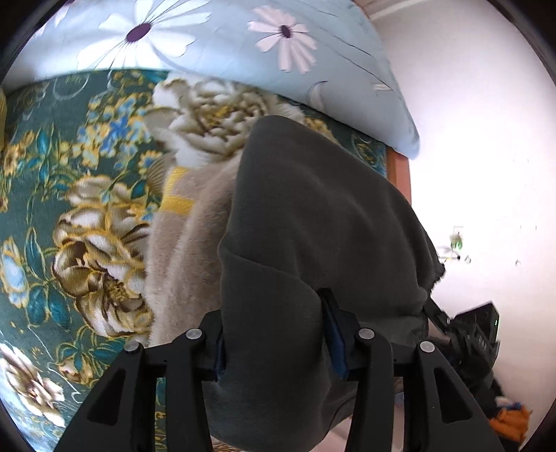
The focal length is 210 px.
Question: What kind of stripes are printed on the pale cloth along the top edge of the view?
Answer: It has flowers, not stripes.

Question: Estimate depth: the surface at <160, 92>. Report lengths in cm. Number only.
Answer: 21.1

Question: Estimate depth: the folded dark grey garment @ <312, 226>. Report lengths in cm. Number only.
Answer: 12.5

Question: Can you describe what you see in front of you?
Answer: A dark, smooth piece of fabric is bunched up near your black gripper, next to a fuzzy beige item. They rest on a dark teal cloth with a busy floral pattern, and a pale cloth printed with daisy-like flowers lies beyond them. A plain pale surface is off to the right.

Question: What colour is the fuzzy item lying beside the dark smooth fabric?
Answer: The fuzzy item is beige.

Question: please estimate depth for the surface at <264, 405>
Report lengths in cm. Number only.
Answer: 7.7

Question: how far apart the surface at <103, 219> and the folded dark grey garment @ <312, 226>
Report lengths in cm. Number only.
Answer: 23.1

